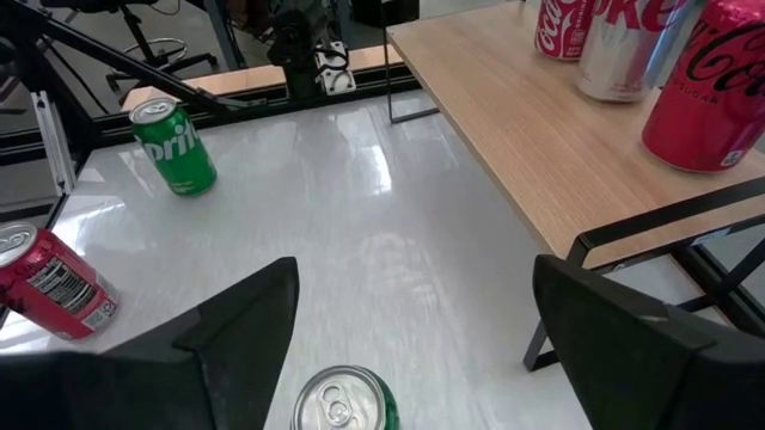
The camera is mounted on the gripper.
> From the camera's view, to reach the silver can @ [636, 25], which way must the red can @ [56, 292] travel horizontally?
right
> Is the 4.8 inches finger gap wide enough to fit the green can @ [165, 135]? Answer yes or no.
yes
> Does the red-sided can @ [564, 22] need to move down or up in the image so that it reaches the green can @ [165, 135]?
down
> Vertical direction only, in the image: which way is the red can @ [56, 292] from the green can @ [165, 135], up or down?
down
